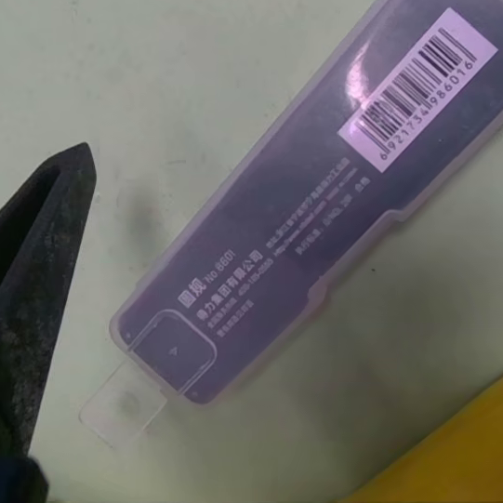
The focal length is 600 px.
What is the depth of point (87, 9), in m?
0.151
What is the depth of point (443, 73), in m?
0.121
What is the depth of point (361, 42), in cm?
12.4
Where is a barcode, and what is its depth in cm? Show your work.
Location: (449, 54)
Endpoints: (360, 153), (473, 28)
Apparent size = √((473 − 360)² + (153 − 28)²) = 169 px
Actual size ≈ 3.4 cm
Depth = focal length × actual size / apparent size = 600 × 3.4 / 169 = 12.1 cm
